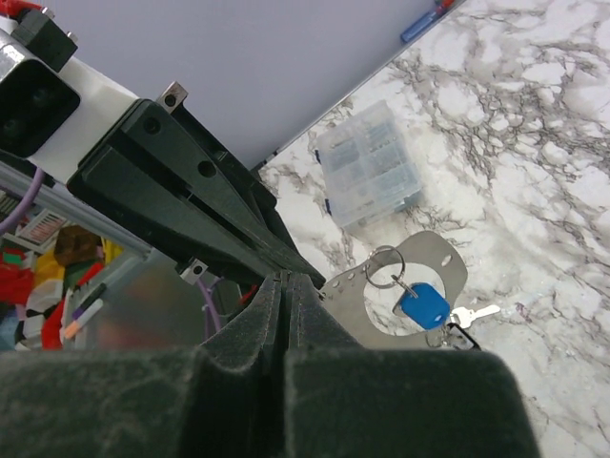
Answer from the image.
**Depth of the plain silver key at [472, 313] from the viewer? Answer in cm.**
42.6 cm

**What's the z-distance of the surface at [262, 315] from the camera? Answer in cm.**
9.7 cm

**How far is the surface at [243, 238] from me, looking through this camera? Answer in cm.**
18.7 cm

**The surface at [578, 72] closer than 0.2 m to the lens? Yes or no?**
no

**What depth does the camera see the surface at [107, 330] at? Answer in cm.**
81.2 cm

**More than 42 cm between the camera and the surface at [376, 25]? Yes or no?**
yes

